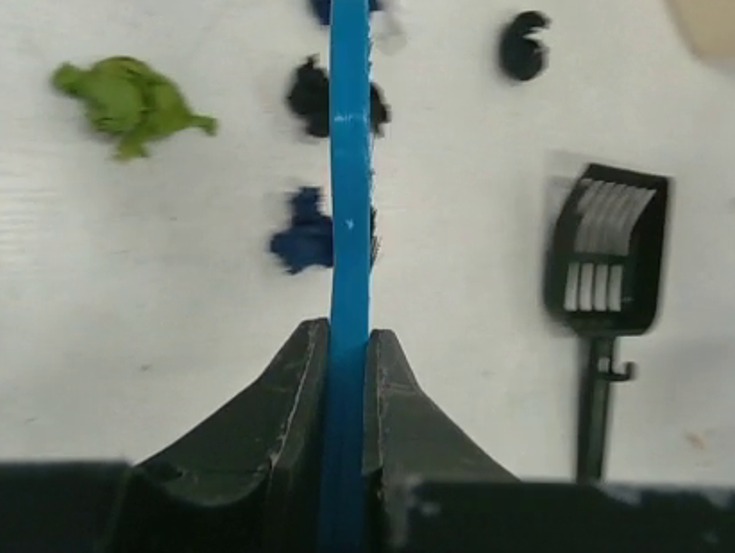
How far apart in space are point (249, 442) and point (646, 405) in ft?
1.675

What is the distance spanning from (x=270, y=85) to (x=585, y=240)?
24.9cm

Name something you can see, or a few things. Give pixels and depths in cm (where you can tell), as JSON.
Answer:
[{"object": "blue brush", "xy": [347, 127]}, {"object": "paper scraps", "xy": [129, 104], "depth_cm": 30.7}]

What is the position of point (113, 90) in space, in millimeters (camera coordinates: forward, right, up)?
(304, -110, 81)

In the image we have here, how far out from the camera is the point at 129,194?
0.328 meters

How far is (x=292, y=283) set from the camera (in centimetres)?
37.3

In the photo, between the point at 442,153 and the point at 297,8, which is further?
the point at 442,153

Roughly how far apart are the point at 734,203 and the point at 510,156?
0.270m

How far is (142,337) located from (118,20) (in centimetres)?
14.8

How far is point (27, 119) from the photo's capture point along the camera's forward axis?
0.304 metres

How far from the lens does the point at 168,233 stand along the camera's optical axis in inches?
13.29

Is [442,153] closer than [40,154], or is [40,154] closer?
[40,154]

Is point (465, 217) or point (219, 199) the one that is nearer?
point (219, 199)

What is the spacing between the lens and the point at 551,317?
480 mm

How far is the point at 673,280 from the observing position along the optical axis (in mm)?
556

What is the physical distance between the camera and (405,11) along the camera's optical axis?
416 mm

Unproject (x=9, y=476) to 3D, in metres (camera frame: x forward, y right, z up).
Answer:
(0.035, -0.018, -0.010)

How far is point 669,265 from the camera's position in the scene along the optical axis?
1.815ft
